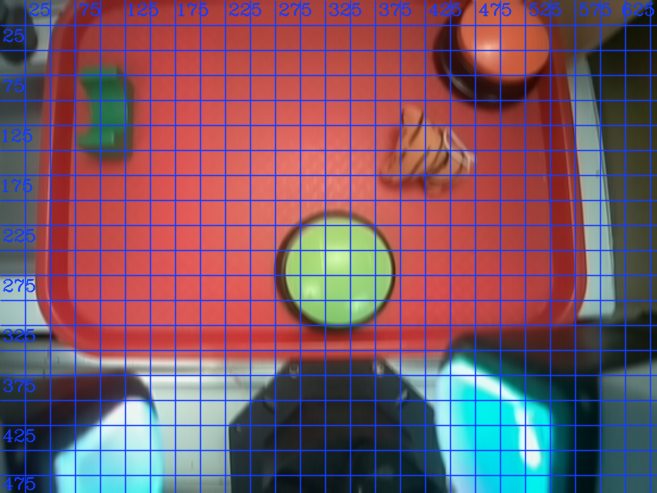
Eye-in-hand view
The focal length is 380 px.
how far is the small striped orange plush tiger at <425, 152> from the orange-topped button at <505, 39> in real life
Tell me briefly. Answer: About 117 millimeters apart.
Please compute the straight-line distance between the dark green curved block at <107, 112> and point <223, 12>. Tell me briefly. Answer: Around 122 millimeters.
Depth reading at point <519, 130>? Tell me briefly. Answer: It's roughly 309 millimeters from the lens.
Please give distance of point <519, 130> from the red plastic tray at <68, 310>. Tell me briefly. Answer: They're about 377 millimeters apart.
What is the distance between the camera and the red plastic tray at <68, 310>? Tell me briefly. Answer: I'd estimate 265 millimeters.
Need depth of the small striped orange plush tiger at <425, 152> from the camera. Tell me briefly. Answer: Its depth is about 258 millimeters.
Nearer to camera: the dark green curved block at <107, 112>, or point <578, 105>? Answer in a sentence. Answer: The nearer one is the dark green curved block at <107, 112>.
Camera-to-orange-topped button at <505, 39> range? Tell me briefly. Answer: Somewhere near 283 millimeters.
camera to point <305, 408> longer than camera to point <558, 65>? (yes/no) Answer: no
